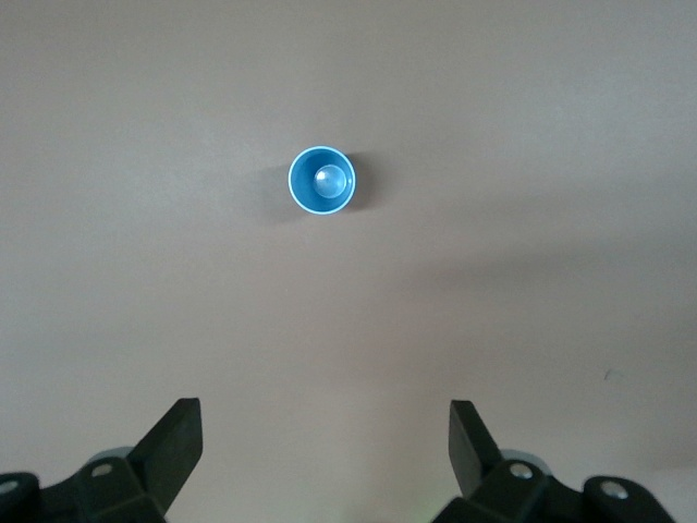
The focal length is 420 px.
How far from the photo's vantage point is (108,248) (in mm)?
612

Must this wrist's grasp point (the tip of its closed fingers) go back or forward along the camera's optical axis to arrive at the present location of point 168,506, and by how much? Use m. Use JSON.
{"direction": "back", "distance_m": 0.038}

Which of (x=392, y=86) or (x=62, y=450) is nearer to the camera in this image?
(x=392, y=86)

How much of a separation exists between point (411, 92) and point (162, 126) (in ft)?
1.12

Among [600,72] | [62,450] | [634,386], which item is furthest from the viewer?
[62,450]

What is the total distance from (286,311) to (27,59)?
19.24 inches

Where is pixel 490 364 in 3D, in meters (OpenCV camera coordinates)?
(0.208, 0.147, 0.631)

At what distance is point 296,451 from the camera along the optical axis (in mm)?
669

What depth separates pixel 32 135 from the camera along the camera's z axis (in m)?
0.58

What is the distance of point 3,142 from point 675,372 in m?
1.03

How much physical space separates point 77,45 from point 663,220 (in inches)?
32.99

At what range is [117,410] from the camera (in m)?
0.66

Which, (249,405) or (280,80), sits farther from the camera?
(249,405)

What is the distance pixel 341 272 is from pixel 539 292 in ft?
0.95

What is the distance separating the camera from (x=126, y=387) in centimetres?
65.4

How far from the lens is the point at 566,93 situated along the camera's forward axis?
556 mm

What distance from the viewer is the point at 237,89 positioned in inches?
22.30

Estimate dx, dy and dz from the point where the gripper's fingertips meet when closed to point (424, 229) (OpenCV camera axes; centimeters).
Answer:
(11.2, -11.4, 43.2)

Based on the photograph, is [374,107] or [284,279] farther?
[284,279]

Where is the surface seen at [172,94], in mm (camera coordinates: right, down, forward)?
(-244, -234, 569)

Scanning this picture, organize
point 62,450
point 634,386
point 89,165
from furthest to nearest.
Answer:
point 62,450 > point 634,386 > point 89,165

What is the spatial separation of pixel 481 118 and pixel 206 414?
59.9cm

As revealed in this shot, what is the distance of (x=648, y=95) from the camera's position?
55.4cm

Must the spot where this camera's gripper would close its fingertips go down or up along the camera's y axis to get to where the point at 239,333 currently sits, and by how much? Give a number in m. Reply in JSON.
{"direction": "down", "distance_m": 0.039}

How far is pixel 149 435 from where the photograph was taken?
12.6cm

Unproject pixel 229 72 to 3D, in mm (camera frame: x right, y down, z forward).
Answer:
(-164, -260, 562)

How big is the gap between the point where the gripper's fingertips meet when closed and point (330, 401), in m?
0.51
